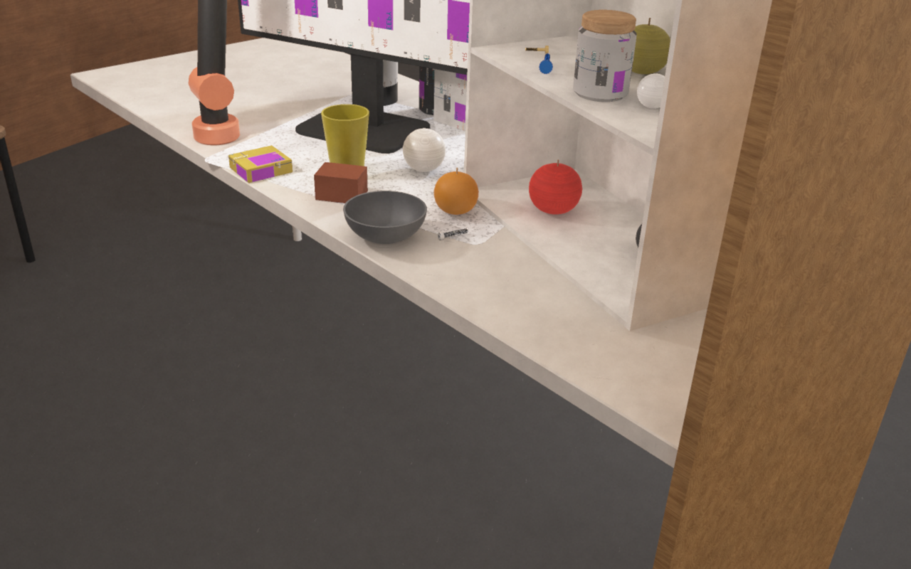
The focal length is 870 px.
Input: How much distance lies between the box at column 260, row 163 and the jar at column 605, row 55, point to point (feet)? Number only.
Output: 2.1
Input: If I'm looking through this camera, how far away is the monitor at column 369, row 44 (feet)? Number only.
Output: 5.2
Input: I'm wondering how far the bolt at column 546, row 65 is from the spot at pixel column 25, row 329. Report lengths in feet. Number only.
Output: 6.5
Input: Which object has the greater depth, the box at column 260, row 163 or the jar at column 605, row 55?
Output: box
